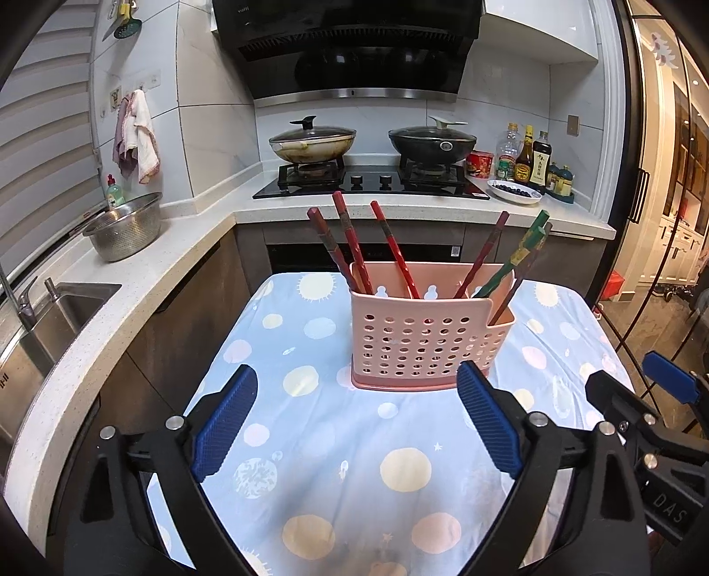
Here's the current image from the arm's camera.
<question>how much deeper in the frame is the steel colander seen at (126, 226) than the red chopsticks seen at (350, 242)
I need it in m. Use a full sentence.</question>
<answer>The steel colander seen at (126, 226) sits deeper in the scene than the red chopsticks seen at (350, 242), by 0.223 m.</answer>
<question>Is the stove seen at (372, 182) further away from the camera than the utensil caddy seen at (419, 344)?</question>
<answer>Yes.</answer>
<question>Range to the surface at (494, 194) (m)? Use a full sentence.</question>
<answer>From where the picture was taken, the surface at (494, 194) is about 0.820 m away.</answer>
<question>Figure out whether the surface at (491, 370) or the surface at (495, 191) is nearer the camera. Use a full sentence.</question>
<answer>In the comparison between the surface at (495, 191) and the surface at (491, 370), the closer to the camera is the surface at (491, 370).</answer>
<question>How far away does the surface at (501, 187) sit from the point where this was shot (m)? Use a full sentence.</question>
<answer>The distance from the camera to the surface at (501, 187) is 0.812 m.</answer>
<question>How far does the surface at (216, 262) lie from the point of view of this shot (m)? Use a full sentence.</question>
<answer>The camera is separated from the surface at (216, 262) by 0.684 m.</answer>
